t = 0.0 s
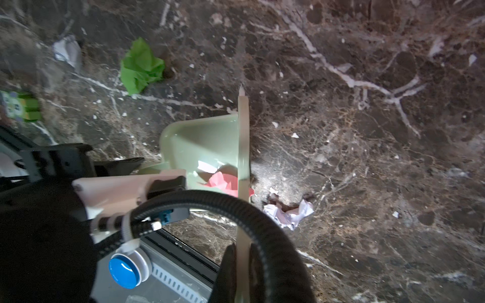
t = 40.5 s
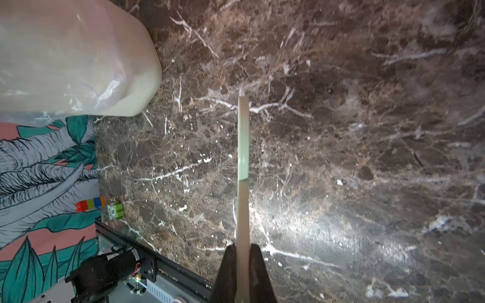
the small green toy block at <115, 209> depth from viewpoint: 54 centimetres
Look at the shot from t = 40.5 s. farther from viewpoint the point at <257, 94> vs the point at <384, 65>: the point at <257, 94>
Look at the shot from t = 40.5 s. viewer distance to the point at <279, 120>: 26 centimetres
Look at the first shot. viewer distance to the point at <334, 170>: 21 centimetres
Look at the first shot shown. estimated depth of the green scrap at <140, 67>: 22 centimetres
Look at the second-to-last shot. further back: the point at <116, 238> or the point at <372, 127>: the point at <372, 127>
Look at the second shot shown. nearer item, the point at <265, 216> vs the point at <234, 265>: the point at <234, 265>
